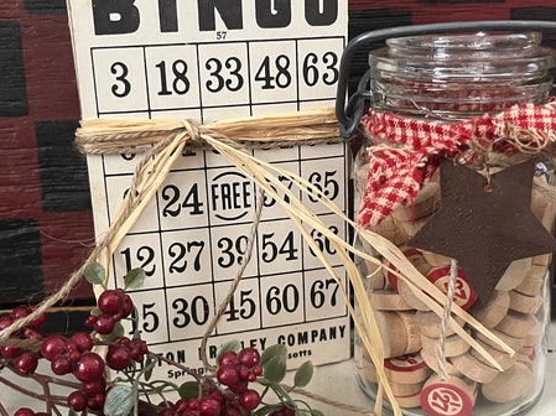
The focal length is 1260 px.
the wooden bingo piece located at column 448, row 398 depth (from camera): 46.1 centimetres
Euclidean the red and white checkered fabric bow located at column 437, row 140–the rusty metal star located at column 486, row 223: 3.4 centimetres
